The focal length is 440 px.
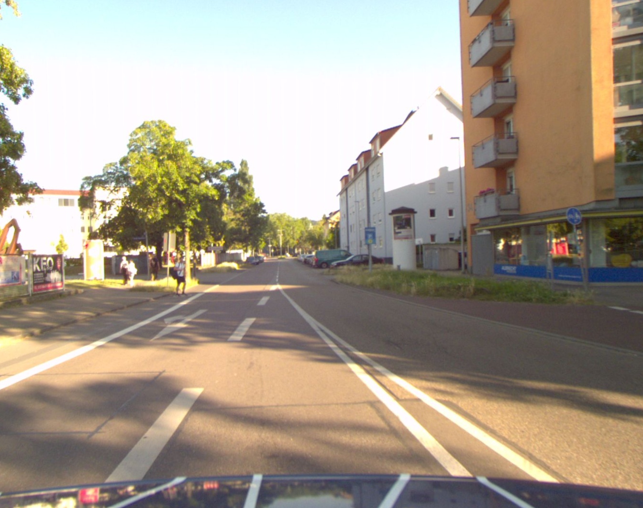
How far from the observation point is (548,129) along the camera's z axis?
20.5 metres

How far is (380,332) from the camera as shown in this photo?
9.54 m

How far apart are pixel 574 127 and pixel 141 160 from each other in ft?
69.1

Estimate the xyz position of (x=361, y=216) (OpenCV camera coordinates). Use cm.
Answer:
(497, -519, 6291)

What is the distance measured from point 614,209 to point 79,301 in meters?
19.7

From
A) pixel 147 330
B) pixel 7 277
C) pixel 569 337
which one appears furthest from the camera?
pixel 7 277

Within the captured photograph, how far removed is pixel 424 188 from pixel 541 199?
28.5 meters

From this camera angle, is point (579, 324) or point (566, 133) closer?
point (579, 324)

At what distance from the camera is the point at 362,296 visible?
17.7 metres

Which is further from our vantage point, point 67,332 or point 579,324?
point 579,324

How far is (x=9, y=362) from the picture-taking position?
6.90m

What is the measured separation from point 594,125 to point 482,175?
391 inches

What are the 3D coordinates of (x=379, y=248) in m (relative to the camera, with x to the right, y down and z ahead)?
(6.18, -0.63, 52.46)

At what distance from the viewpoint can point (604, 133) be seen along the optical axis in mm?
16789

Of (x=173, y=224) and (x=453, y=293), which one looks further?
(x=173, y=224)

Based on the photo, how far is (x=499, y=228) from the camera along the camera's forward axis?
23.6 meters

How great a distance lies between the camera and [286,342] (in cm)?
849

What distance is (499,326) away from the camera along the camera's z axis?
34.3ft

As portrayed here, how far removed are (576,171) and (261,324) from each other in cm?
1478

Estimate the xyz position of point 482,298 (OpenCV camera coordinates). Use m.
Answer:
(4.90, 1.43, 14.77)

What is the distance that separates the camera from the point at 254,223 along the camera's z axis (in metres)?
63.9

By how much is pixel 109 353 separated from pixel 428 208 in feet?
147

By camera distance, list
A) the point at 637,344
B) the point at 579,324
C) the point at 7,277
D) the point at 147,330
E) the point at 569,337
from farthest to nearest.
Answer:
1. the point at 7,277
2. the point at 579,324
3. the point at 147,330
4. the point at 569,337
5. the point at 637,344
